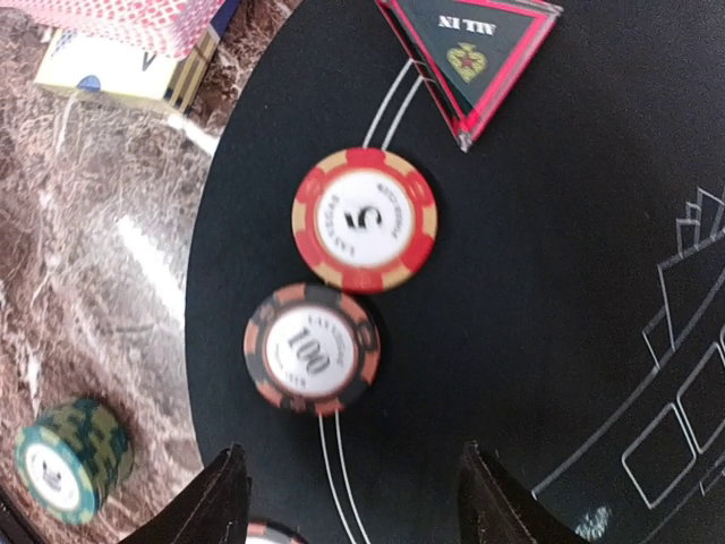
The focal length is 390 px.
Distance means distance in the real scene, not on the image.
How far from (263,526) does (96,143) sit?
6.15 inches

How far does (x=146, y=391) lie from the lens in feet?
0.40

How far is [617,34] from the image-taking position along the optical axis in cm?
11.0

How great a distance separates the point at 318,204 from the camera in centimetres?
10.6

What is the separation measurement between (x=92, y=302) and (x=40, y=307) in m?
0.03

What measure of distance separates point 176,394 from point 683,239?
0.20m

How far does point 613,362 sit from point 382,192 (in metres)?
0.10

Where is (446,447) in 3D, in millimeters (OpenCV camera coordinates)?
(32, 58, 119)

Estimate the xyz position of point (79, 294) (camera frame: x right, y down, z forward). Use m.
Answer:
(-0.102, 0.008, 0.121)

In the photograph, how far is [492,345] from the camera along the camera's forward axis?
0.12 m

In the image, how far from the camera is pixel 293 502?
0.12 metres

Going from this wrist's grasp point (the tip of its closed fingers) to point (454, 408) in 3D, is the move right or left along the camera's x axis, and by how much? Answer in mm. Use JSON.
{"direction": "right", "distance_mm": 33}

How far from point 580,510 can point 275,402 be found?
0.13 m

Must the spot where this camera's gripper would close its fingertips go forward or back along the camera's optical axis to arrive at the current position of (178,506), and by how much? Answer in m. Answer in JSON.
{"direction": "back", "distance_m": 0.031}

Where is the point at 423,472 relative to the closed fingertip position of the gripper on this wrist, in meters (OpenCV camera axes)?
(0.024, 0.016, 0.026)

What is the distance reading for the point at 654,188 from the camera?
113 millimetres

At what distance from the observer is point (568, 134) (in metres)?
0.11

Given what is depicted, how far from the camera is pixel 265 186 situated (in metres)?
0.12

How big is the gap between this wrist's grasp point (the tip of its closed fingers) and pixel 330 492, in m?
0.04

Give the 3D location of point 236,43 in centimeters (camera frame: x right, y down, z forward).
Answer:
(-4.1, -8.0, 11.6)

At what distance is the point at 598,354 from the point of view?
11.6 cm
